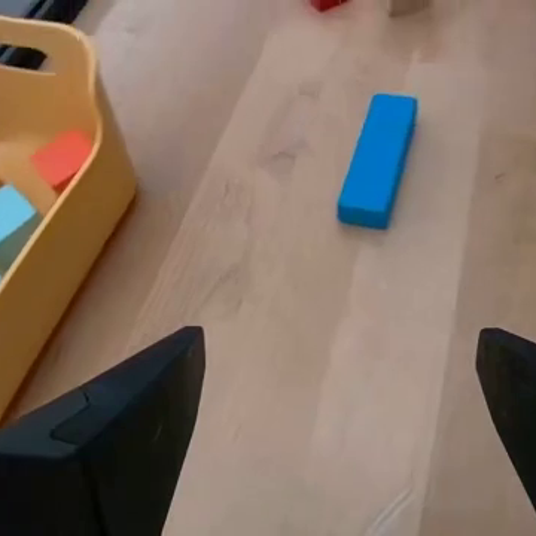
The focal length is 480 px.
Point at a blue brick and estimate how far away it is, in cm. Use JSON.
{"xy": [374, 176], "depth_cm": 23.1}
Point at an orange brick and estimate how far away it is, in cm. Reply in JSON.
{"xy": [60, 158], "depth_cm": 24.0}
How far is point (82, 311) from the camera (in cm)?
23.4
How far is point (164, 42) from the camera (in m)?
0.33
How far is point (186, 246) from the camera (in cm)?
24.5
